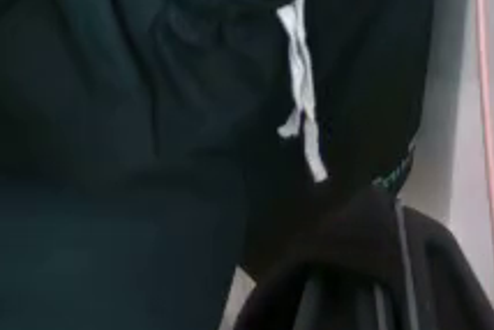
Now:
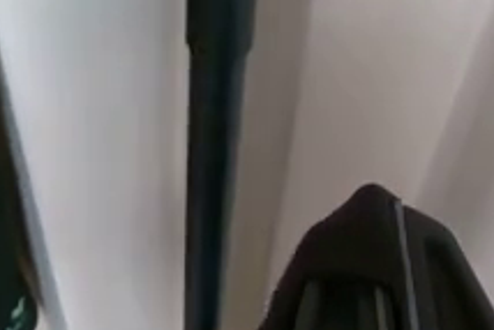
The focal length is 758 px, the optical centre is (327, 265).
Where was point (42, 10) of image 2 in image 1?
out of view
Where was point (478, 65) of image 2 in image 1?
out of view
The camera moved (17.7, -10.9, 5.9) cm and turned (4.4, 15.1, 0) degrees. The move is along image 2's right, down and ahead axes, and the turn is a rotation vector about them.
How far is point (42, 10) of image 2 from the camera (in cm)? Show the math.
Match in image 1: out of view, so can't triangulate
Estimated depth ≈ 47.3 cm
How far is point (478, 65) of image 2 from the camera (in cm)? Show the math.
Match in image 1: out of view, so can't triangulate
Estimated depth ≈ 54.5 cm
